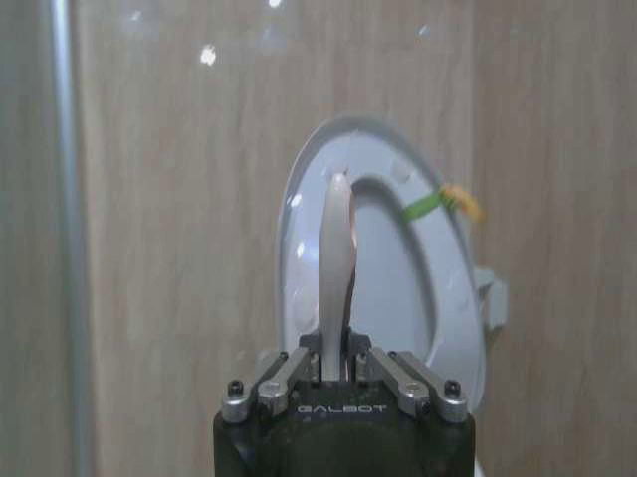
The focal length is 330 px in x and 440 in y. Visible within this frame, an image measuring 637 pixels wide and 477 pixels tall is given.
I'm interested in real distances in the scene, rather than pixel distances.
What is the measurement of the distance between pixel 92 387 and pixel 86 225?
0.921 feet

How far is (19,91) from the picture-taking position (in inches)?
24.13

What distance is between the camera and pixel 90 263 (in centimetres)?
73.6

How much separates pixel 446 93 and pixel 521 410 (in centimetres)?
71.0

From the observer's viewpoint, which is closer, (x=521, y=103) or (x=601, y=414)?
(x=601, y=414)

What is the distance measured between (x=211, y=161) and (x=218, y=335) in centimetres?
32.5

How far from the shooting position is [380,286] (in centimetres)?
62.8

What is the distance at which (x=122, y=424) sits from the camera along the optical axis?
75.4cm

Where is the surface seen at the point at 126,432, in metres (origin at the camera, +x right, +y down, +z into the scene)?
(-0.457, 0.335, 0.756)

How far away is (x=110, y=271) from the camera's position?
74.5 cm

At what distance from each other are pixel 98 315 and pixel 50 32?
1.490 feet

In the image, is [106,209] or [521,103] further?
[521,103]

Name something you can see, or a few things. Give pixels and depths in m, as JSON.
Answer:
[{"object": "toilet brush", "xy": [337, 259], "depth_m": 0.167}]

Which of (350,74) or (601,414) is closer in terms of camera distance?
(601,414)

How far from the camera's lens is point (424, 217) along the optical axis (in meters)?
0.618

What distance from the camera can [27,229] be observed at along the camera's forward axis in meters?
0.630

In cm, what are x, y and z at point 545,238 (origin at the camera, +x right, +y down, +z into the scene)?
(55.1, -1.0, 78.1)

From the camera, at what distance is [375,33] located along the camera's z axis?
0.900m
